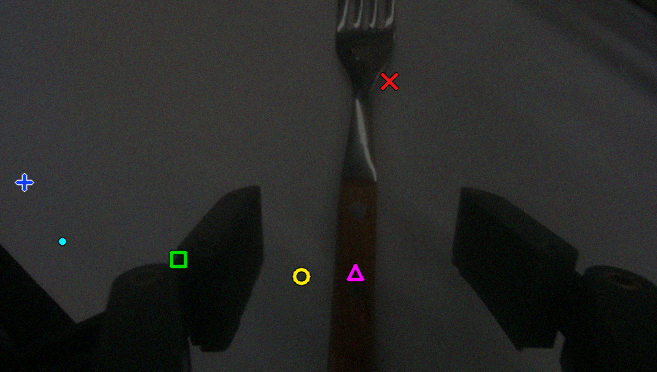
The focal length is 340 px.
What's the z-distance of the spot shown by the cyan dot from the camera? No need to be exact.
About 14 cm.

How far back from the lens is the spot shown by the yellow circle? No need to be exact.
About 13 cm.

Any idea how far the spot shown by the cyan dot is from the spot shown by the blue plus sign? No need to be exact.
About 3 cm.

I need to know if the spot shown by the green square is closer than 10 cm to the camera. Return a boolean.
True

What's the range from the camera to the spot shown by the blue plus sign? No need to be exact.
About 15 cm.

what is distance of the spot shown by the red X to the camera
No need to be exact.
About 14 cm.

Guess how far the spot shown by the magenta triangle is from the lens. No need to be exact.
About 12 cm.

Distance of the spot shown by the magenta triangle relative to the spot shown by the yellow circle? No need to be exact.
About 2 cm.

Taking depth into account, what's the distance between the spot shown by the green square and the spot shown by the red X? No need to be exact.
About 11 cm.

